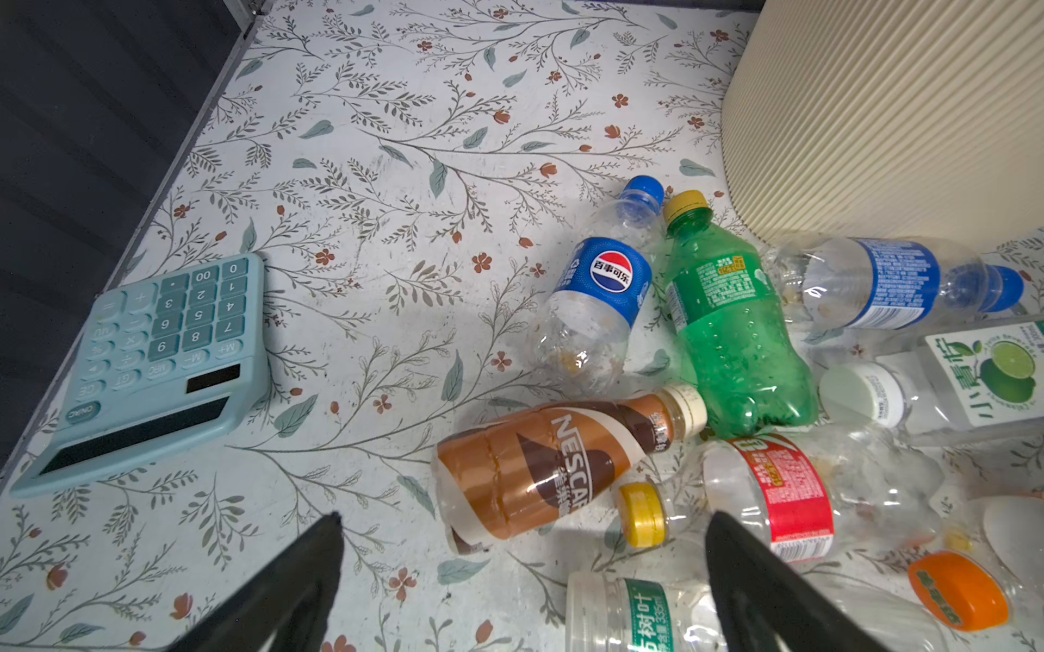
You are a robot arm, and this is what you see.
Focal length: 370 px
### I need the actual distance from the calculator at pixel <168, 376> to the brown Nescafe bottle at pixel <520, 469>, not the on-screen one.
23.8 centimeters

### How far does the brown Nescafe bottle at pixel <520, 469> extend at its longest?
16.1 centimeters

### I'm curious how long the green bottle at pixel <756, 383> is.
15.5 centimeters

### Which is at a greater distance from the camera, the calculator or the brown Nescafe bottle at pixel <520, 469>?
the calculator

